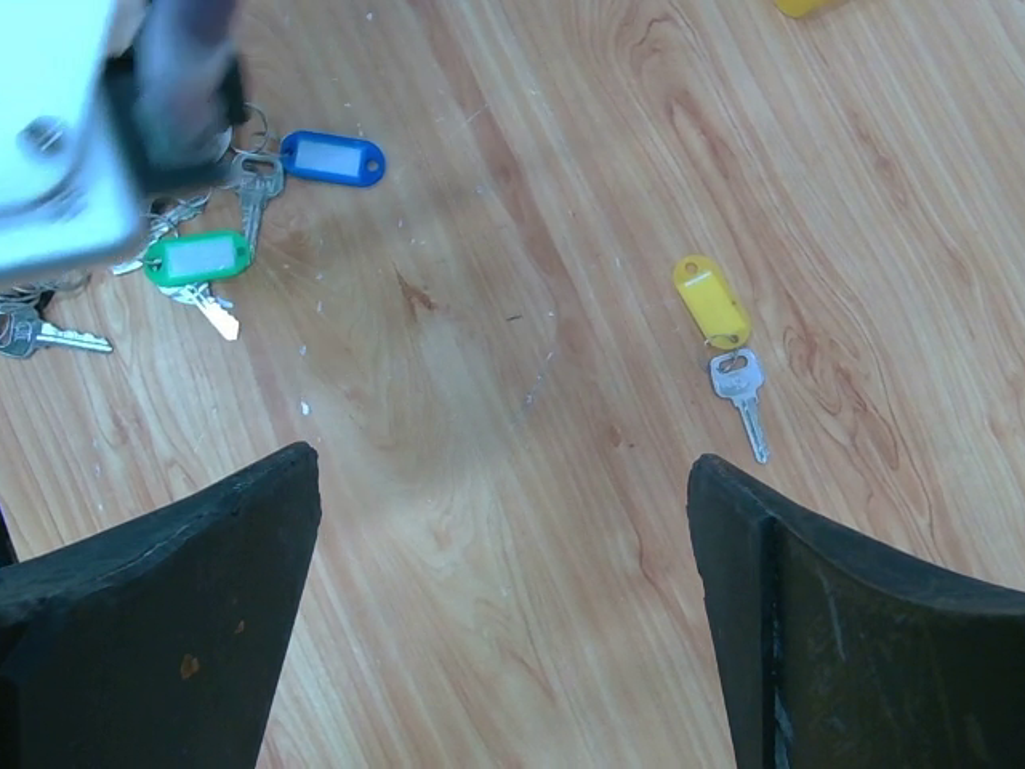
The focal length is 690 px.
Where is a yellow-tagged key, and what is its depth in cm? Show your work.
Pixel: (703, 289)
Endpoints: (687, 259), (737, 348)
Size in the image = √((737 - 687)² + (348 - 259)²) = 102 px
Physical size ≈ 4.9 cm
Distance from the camera = focal length · physical size / size in the image = 690 · 4.9 / 102 = 33.1 cm
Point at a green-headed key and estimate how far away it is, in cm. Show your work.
Pixel: (204, 257)
Endpoints: (145, 267), (250, 250)
Size in the image = √((250 - 145)² + (267 - 250)²) = 106 px
Physical size ≈ 4.9 cm
Distance from the camera = focal length · physical size / size in the image = 690 · 4.9 / 106 = 31.9 cm
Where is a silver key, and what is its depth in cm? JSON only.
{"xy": [737, 372], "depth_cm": 31.9}
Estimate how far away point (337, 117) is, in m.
0.33
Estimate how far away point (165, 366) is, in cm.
30.9
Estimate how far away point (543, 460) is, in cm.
31.2
